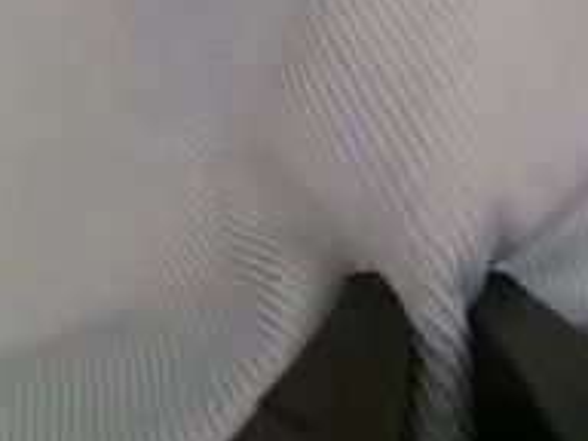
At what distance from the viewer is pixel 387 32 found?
0.114m

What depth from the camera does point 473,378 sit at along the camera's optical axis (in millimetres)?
93

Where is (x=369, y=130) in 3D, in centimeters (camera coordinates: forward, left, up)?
(11.0, -0.8, 1.0)

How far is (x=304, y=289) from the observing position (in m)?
0.117

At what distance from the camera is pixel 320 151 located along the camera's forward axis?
0.375 feet

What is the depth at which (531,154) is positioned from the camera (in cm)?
11.0

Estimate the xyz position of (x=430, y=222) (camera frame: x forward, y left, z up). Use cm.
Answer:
(10.4, -1.4, 0.0)

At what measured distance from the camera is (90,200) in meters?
0.151

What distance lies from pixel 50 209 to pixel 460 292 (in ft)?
0.251

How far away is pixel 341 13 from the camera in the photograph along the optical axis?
0.116 meters

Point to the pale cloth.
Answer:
[212,145]

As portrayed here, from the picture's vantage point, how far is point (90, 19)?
15.5cm
